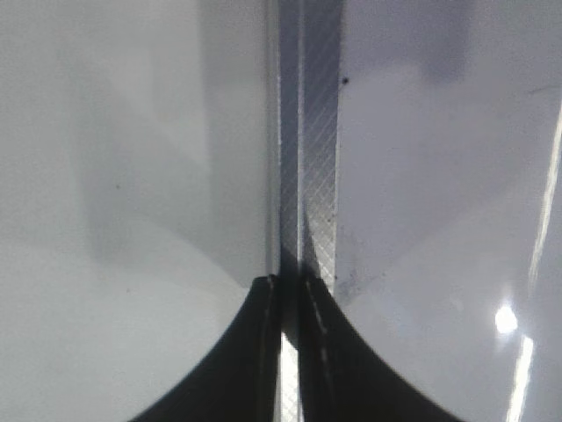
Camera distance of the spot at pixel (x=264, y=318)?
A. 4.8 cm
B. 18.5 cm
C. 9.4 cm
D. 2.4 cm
C
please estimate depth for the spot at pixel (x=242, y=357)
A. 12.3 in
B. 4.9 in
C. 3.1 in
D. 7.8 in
C
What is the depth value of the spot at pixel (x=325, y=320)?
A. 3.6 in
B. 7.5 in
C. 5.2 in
A
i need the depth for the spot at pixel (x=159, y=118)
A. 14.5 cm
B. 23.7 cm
A
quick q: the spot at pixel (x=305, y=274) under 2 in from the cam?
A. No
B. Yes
A
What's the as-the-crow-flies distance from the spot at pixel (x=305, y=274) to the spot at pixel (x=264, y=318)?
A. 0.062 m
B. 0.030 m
B
